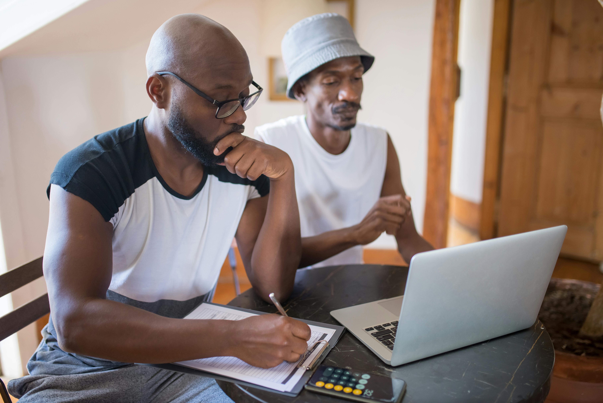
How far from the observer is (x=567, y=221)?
328cm

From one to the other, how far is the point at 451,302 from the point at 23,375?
1.44 meters

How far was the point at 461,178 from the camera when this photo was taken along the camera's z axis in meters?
4.22

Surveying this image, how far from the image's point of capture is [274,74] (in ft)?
9.85

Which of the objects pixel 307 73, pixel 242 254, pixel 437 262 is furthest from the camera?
pixel 307 73

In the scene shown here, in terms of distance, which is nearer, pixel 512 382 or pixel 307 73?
pixel 512 382

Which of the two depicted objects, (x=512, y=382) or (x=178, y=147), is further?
(x=178, y=147)

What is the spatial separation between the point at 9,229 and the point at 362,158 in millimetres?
1443

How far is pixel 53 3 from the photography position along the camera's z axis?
1.60 meters

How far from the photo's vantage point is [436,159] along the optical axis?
309 cm

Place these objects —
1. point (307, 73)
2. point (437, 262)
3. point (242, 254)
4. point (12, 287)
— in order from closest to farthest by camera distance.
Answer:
point (437, 262), point (12, 287), point (242, 254), point (307, 73)

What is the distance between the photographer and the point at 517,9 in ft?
10.4

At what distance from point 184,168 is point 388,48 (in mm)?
2303

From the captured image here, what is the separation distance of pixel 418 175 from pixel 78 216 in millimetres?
2679

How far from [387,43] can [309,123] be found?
1639 millimetres

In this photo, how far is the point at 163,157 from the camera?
114 cm

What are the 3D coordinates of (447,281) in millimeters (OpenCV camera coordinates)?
(245, 135, 736)

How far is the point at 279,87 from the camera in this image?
3021 mm

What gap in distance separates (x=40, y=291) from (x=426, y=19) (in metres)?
2.80

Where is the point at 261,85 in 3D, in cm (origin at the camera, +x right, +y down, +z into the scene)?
(-28, -81, 304)

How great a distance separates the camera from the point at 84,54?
205cm

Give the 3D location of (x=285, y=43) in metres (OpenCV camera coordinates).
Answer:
(-0.06, -0.62, 1.72)
